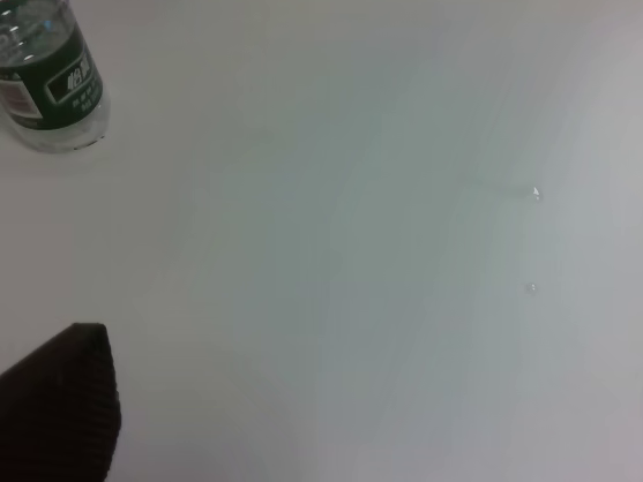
### How far past the fingertips, in the pointing direction, is the bottle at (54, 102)? Reply in plain English.
Estimated 29.6 cm.

### What's the camera's distance to the dark green label? Reply in plain English.
Maybe 38.9 cm.

### From the wrist camera, does the dark green label show up left or right of the gripper? Reply in plain English.
Hmm, left.

### Compared with the jaws, is the bottle on the left or the right? Reply in plain English.
It's left for the bottle.

